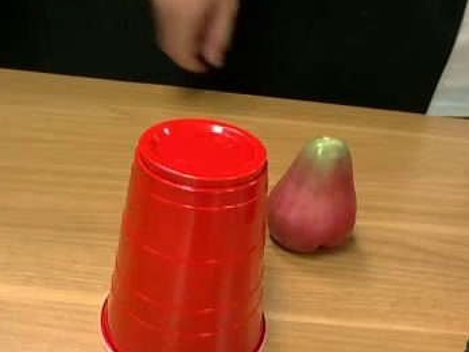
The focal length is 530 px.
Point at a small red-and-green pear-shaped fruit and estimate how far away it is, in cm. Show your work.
Pixel: (313, 196)
Opposite edges: (312, 139), (312, 251)
Span in the image = 251 − 139 = 112 px
Physical span ≈ 7.6 cm
Distance from the camera = focal length × physical span / span in the image = 530 × 7.6 / 112 = 36.0 cm
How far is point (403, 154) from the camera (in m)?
0.52
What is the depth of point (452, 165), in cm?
51.3
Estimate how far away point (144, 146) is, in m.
0.24
